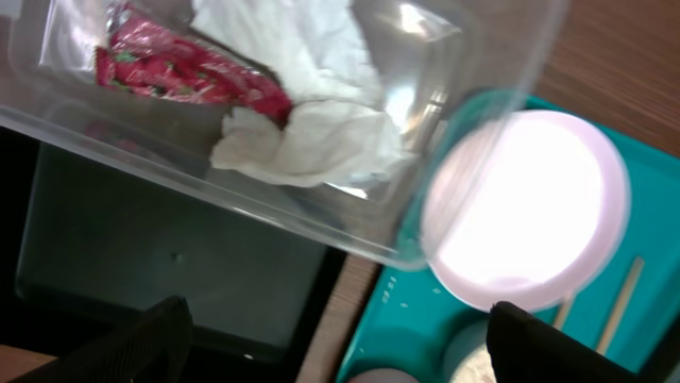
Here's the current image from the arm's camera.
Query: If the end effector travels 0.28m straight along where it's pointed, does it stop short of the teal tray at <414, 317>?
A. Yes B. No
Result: B
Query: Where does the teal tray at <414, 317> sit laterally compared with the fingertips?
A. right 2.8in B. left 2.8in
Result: A
